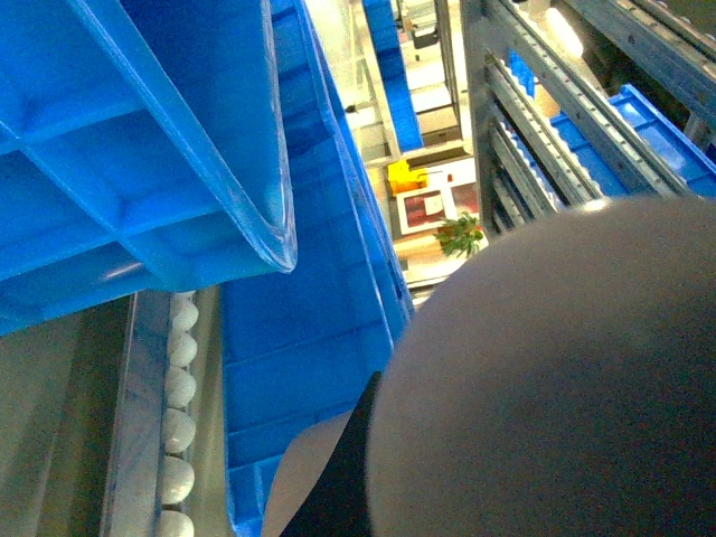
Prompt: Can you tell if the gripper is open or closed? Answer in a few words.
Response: Can't tell from this view.

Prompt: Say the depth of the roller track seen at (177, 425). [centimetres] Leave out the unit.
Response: 33.0

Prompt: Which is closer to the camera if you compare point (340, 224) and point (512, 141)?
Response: point (340, 224)

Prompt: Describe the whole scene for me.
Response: The view is tilted and shows blue plastic bins beside a metal track with a line of white rollers. A large, blurry, brownish-grey rounded shape fills much of the lower right. Further back there are metal rails, more blue bins, a bright yellow item and what looks like a green plant.

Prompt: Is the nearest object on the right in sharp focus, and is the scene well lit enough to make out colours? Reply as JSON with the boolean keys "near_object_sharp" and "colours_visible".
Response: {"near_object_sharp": false, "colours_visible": true}

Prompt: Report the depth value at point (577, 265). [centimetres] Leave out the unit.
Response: 6.5

